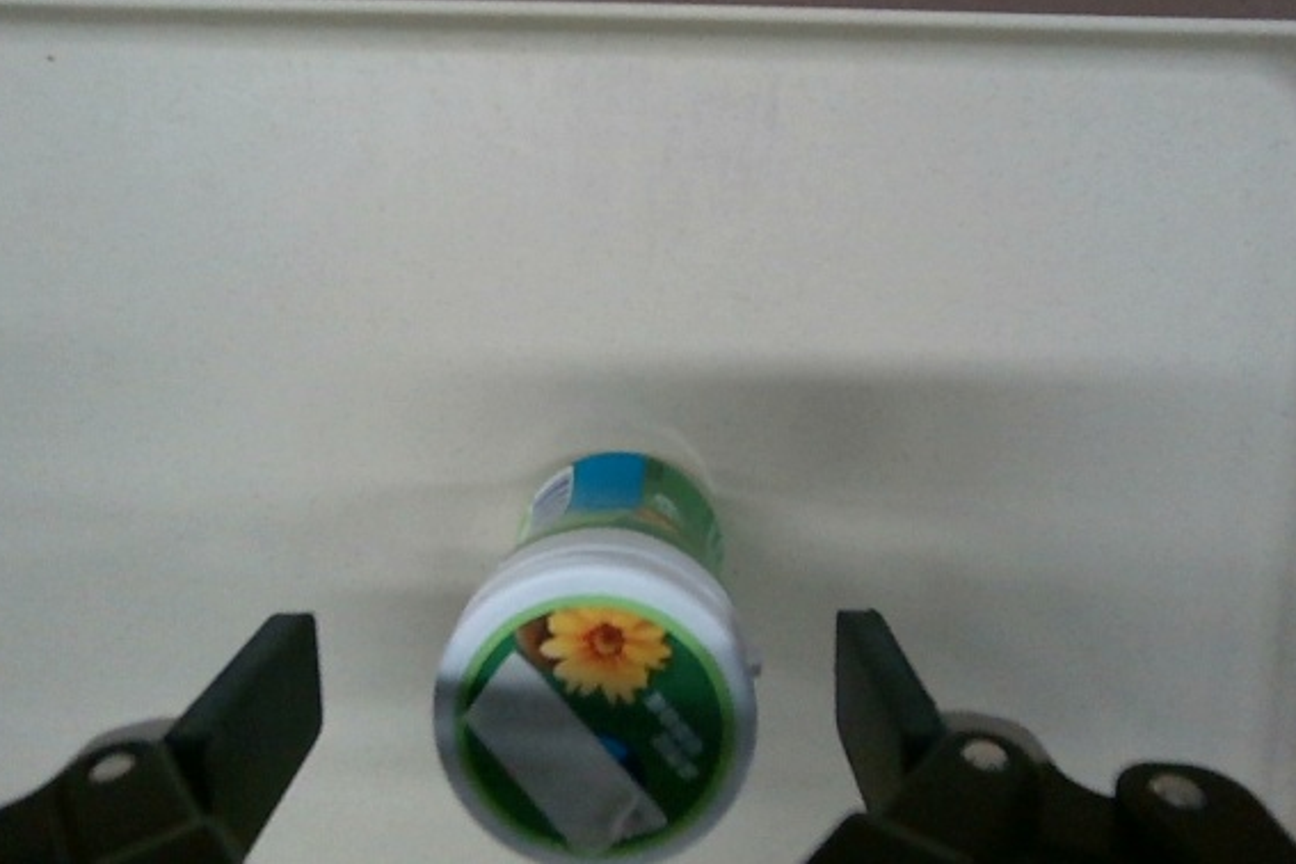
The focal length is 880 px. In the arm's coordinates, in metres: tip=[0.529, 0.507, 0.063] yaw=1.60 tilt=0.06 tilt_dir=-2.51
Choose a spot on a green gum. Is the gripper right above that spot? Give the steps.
Green gum: at (602, 696)
Going straight down, the gripper lands at: (581, 619)
Error right in the image ~ 0.005 m
Error up in the image ~ -0.004 m
Image right, in the arm's axes = (cos(yaw), sin(yaw)) = (cos(1.60), sin(1.60)) = (-0.029, 1.000)
Image up, in the arm's axes = (-sin(yaw), cos(yaw)) = (-1.000, -0.029)
Move = error right * image right + error up * image up = 0.005 * (-0.029, 1.000) + (-0.004) * (-1.000, -0.029) = (0.004, 0.005) m
Goal = tip + move = (0.529, 0.507) + (0.004, 0.005) = (0.533, 0.512) m
Length of the move = sqrt(0.004**2 + 0.005**2) = 0.006 m
Lined up (within 0.02 m)? 0.006 < 0.02, so yes
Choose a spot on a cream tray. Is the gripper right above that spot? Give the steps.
Cream tray: at (353, 225)
Going straight down, the gripper lands at: (581, 619)
Error right in the image ~ -0.064 m
Error up in the image ~ 0.072 m
Image right, in the arm's axes = (cos(yaw), sin(yaw)) = (cos(1.60), sin(1.60)) = (-0.029, 1.000)
Image up, in the arm's axes = (-sin(yaw), cos(yaw)) = (-1.000, -0.029)
Move = error right * image right + error up * image up = -0.064 * (-0.029, 1.000) + 0.072 * (-1.000, -0.029) = (-0.070, -0.066) m
Goal = tip + move = (0.529, 0.507) + (-0.070, -0.066) = (0.459, 0.441) m
Length of the move = sqrt((-0.070)**2 + (-0.066)**2) = 0.096 m
Lined up (within 0.02 m)? 0.096 >= 0.02, so no
